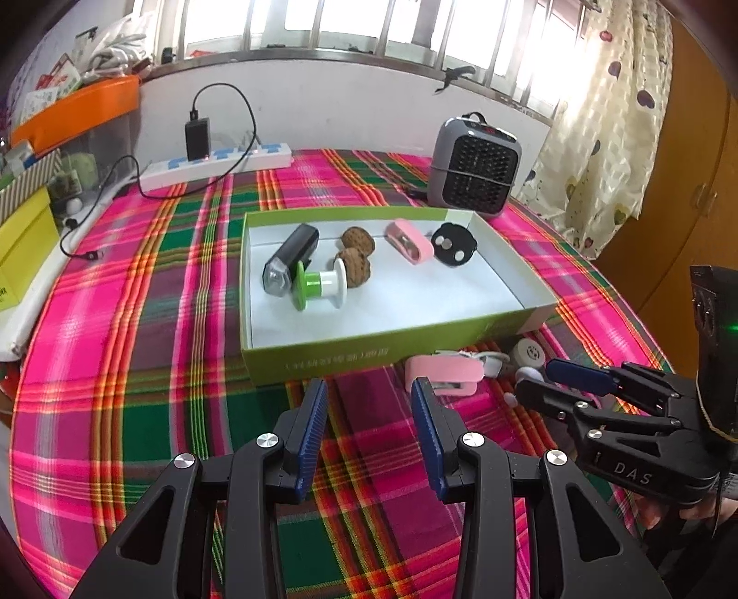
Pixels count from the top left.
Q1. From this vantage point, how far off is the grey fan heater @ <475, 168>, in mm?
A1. Somewhere near 300 mm.

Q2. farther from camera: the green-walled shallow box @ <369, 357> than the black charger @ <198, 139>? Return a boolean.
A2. False

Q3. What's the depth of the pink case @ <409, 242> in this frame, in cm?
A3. 25.5 cm, roughly.

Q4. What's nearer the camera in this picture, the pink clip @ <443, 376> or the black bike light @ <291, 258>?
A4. Pretty sure it's the pink clip.

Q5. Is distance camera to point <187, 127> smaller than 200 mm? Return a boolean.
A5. False

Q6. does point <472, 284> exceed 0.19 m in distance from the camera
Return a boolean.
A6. True

